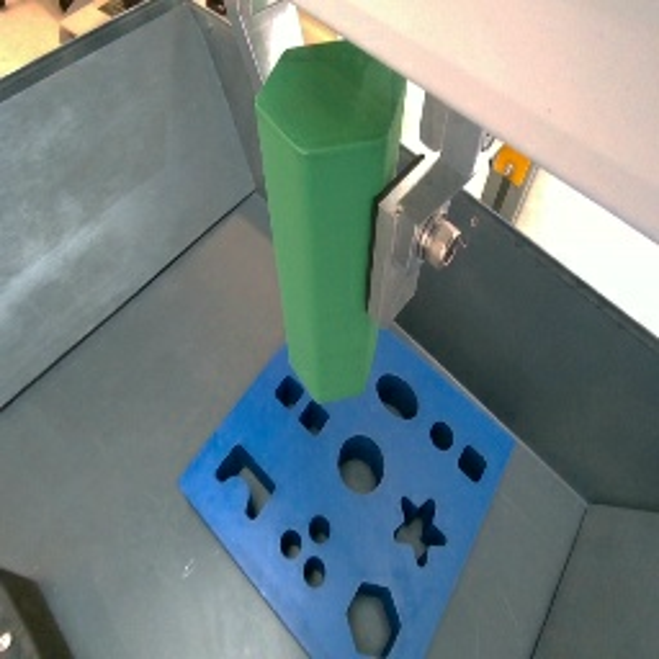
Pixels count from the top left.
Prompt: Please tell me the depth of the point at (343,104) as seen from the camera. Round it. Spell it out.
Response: Ten centimetres.

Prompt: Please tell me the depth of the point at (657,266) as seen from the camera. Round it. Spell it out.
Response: Fifty-four centimetres.

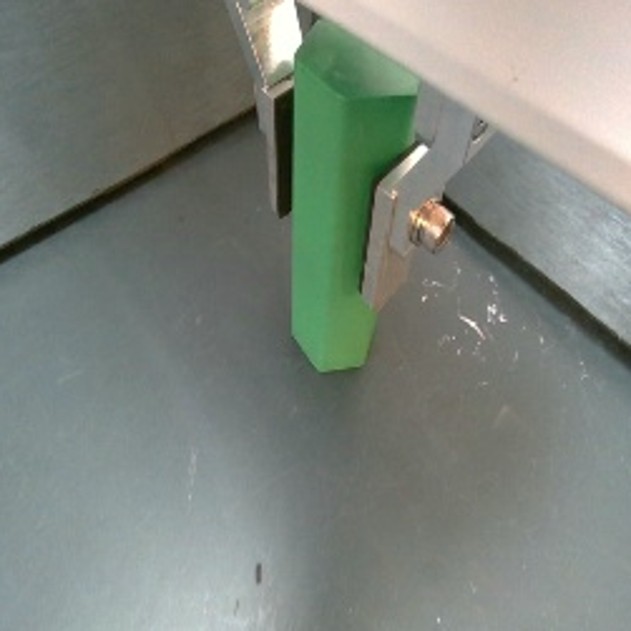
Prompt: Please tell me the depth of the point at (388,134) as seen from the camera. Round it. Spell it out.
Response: Twelve centimetres.

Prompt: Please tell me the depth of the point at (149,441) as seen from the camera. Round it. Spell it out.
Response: Sixteen centimetres.

